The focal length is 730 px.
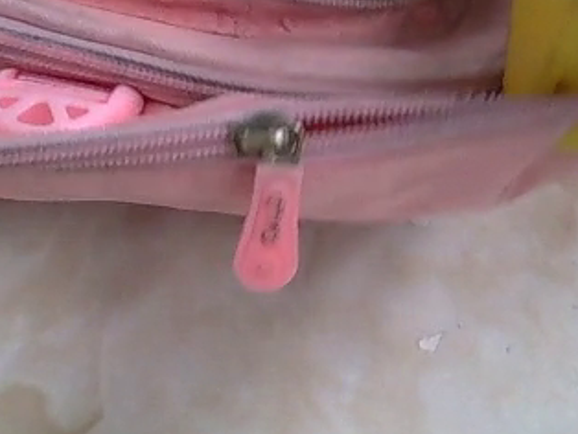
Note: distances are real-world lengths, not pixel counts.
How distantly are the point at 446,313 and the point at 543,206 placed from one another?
77 mm

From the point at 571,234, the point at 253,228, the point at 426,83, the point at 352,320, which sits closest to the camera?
the point at 253,228

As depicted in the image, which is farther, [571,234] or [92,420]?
[571,234]

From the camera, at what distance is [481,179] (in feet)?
0.56

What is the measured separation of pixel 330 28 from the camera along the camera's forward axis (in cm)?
19.2

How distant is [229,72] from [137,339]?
8.0 centimetres

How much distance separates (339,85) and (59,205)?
100 millimetres

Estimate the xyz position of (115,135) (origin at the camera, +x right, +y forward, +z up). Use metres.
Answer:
(-0.036, 0.147, 0.017)

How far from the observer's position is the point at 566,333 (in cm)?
25.2

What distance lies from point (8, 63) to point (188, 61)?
42 mm

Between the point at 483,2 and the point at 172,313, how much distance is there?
0.12 m

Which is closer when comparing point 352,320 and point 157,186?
point 157,186

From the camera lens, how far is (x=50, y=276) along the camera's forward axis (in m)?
0.21

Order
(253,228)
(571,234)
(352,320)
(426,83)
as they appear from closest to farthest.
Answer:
(253,228), (426,83), (352,320), (571,234)

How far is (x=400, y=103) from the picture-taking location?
15.5 centimetres

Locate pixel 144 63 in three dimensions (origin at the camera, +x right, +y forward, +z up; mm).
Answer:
(-34, 167, 36)

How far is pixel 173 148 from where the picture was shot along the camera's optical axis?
0.15 meters

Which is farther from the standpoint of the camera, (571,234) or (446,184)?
(571,234)

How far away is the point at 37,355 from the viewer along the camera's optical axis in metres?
0.19

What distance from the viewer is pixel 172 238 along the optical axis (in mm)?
227

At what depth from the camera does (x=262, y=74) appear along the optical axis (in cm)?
17.3

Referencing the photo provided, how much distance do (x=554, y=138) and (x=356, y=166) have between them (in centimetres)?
4.5

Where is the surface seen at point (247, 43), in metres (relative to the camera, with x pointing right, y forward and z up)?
(-0.011, 0.184, 0.044)
